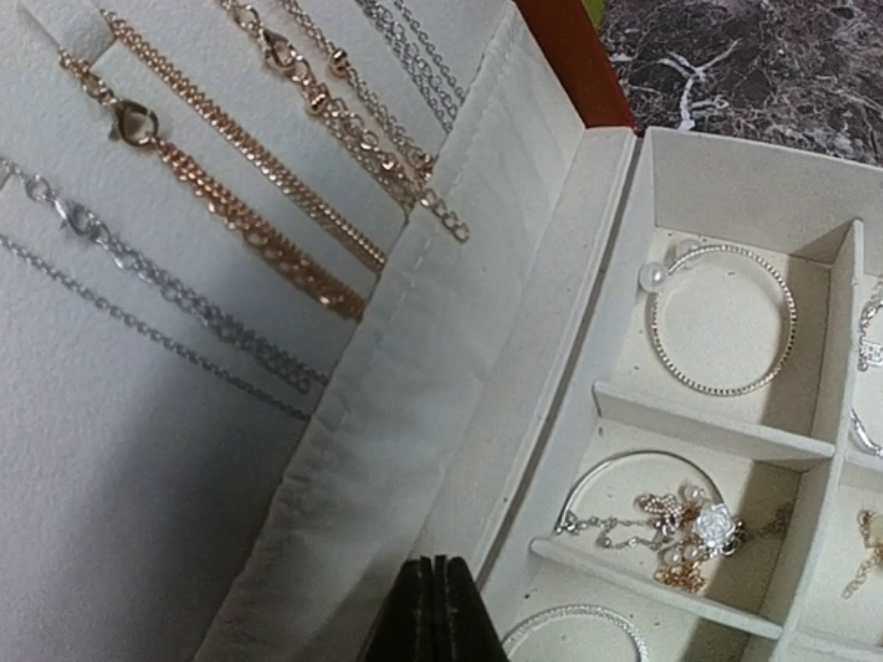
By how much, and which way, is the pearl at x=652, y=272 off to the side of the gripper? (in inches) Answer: Roughly 3.3 in right for the pearl at x=652, y=272.
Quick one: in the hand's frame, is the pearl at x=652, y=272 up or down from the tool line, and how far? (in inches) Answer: Shift 1.1 in up.
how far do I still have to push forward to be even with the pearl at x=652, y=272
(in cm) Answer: That'd be 10.7 cm.
